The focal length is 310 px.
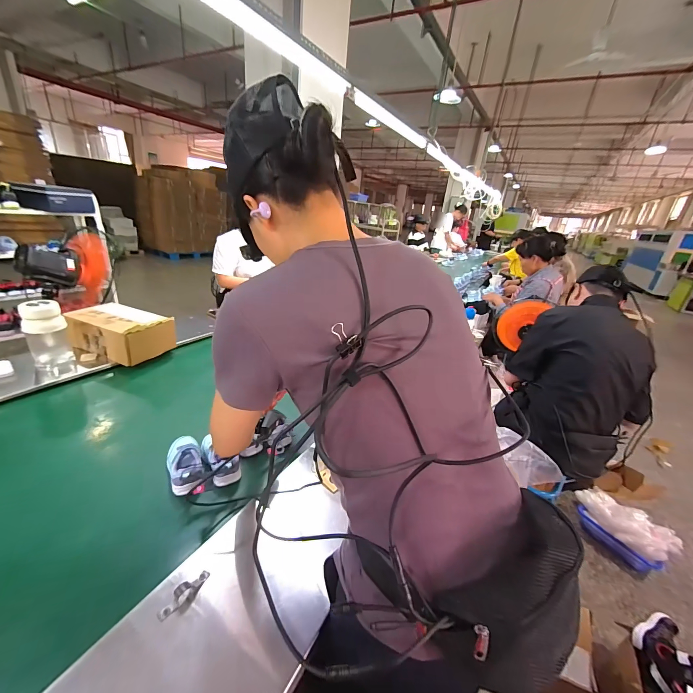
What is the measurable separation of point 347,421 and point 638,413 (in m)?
1.185

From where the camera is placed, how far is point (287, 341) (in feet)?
1.093

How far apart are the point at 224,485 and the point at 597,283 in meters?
1.347

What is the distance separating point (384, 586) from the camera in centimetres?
37.8

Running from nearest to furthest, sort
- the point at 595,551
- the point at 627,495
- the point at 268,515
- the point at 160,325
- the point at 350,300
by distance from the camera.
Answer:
the point at 350,300 < the point at 268,515 < the point at 160,325 < the point at 595,551 < the point at 627,495

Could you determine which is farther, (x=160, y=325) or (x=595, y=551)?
(x=595, y=551)

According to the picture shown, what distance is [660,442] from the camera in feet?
6.460

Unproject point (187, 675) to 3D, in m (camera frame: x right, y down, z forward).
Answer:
(-0.203, 0.420, 0.394)

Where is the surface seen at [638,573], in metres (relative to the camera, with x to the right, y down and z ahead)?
(1.189, 0.927, 1.256)

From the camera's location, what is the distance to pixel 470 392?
1.323 feet

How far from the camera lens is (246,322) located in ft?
1.092

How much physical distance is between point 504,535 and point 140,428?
2.931 feet

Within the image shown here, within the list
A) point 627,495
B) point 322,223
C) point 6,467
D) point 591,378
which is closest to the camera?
point 322,223

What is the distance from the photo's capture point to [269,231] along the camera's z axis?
441mm

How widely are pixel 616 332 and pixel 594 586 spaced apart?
3.294 feet

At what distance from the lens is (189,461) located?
0.683 m

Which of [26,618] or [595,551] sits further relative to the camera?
[595,551]

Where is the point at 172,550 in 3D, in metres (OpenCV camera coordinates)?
(-0.315, 0.370, 0.559)

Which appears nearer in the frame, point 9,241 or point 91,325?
point 91,325

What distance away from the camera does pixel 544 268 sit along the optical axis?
6.091ft

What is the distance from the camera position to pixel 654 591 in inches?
48.09

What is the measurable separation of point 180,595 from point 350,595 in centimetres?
26.5

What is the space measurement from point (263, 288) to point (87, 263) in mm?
1595
